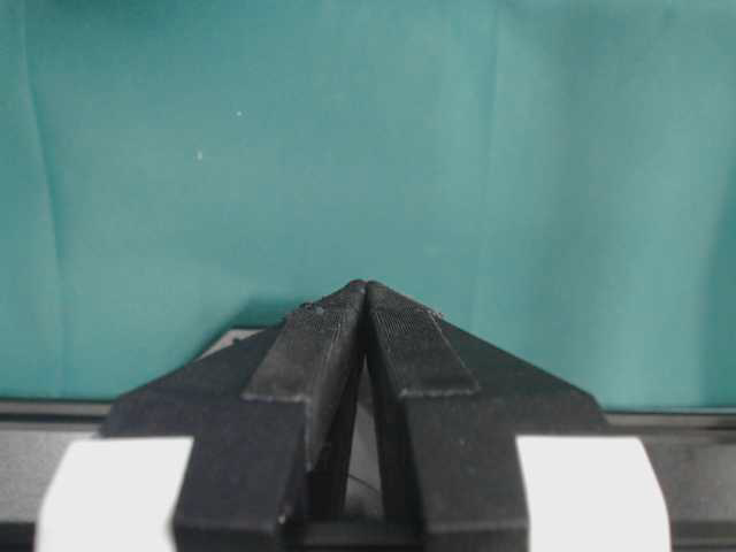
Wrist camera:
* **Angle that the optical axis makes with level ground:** 71 deg
